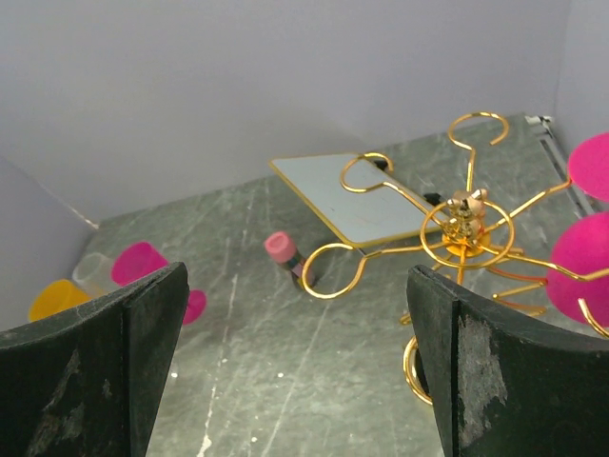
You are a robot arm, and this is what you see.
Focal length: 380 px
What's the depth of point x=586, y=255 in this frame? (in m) Close to 0.307 meters.
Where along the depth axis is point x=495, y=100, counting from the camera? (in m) The camera is 0.717 meters from point x=495, y=100.
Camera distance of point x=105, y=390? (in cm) Around 8.8 centimeters.
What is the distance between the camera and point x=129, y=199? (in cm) Roughly 99.6 centimeters.
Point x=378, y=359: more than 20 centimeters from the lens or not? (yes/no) yes
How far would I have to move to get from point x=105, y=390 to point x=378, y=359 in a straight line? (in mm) 498 millimeters
